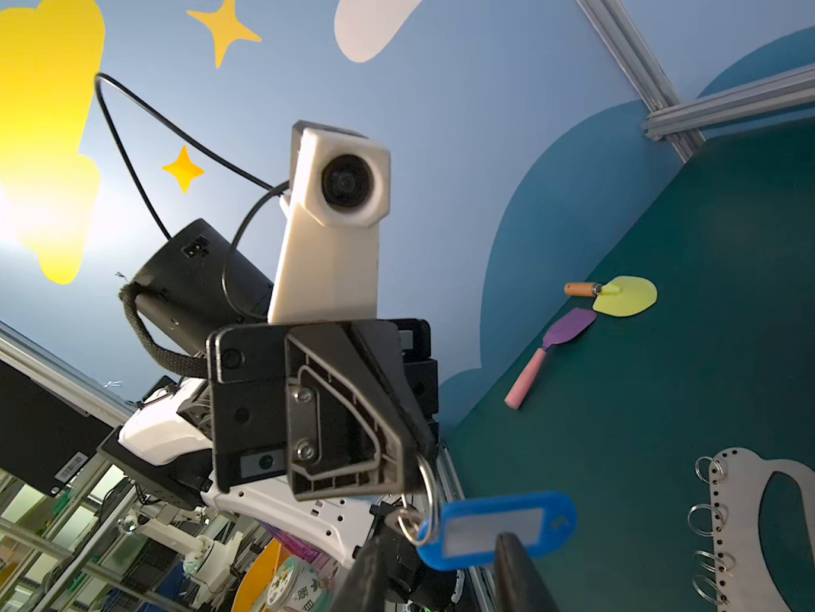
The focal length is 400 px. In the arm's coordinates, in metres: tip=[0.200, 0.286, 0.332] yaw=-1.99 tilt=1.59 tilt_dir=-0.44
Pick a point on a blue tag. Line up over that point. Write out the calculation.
Blue tag: pixel (537, 515)
Going straight down, the gripper lands: below the image
Offset right in the image ≈ 0.016 m
Offset up in the image ≈ 0.017 m
Image right, in the arm's axes = (cos(yaw), sin(yaw)) = (cos(-1.99), sin(-1.99)) = (-0.407, -0.913)
Image up, in the arm's axes = (-sin(yaw), cos(yaw)) = (0.913, -0.407)
Move = offset right · image right + offset up · image up = 0.016 · (-0.407, -0.913) + 0.017 · (0.913, -0.407) = (0.009, -0.022) m
Target = tip + move = (0.200, 0.286) + (0.009, -0.022) = (0.209, 0.264) m
Distance to move = √(0.009² + (-0.022)²) = 0.024 m
Already lined up (within 0.02 m)? 0.024 ≥ 0.02, so no
